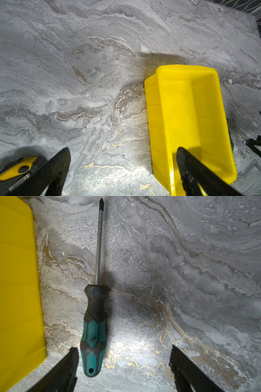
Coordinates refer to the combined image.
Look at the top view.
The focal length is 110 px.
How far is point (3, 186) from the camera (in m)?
0.15
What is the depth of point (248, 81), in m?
0.44
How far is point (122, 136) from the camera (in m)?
0.25
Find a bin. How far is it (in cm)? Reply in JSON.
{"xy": [187, 109], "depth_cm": 31.9}
